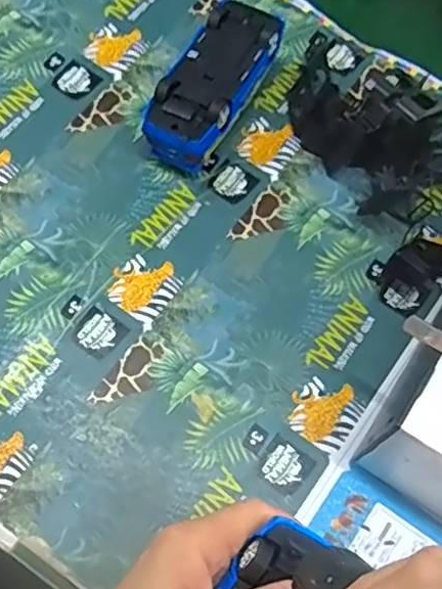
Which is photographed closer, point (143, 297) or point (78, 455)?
point (78, 455)

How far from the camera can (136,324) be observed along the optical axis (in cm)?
39.7

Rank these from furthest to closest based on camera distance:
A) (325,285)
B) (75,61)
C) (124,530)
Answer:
1. (75,61)
2. (325,285)
3. (124,530)

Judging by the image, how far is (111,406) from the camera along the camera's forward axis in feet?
1.209

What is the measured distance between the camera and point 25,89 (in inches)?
18.60

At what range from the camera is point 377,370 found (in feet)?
1.304

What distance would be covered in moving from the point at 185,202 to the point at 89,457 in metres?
0.187

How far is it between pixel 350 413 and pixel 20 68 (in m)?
0.345

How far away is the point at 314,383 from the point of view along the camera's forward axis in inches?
15.28

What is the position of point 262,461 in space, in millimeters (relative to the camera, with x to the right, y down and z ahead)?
(25, 100, 362)

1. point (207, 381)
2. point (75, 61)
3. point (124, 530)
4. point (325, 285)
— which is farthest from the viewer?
point (75, 61)

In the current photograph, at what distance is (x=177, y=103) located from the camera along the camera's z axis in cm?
43.0

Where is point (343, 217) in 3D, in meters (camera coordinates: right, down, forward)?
(0.085, -0.052, 0.449)

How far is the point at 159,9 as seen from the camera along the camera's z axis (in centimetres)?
52.1

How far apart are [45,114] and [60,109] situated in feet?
0.038

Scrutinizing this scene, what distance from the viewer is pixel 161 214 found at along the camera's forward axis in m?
0.433

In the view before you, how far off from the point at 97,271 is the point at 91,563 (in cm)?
18.3

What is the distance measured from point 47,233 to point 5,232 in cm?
2.7

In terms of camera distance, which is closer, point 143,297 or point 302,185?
point 143,297

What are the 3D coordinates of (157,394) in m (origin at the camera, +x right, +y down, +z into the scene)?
(-0.039, 0.062, 0.376)

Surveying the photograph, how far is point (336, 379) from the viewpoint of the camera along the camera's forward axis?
1.284 ft

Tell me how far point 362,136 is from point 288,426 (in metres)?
0.200

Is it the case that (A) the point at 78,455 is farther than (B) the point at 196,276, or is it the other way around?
(B) the point at 196,276
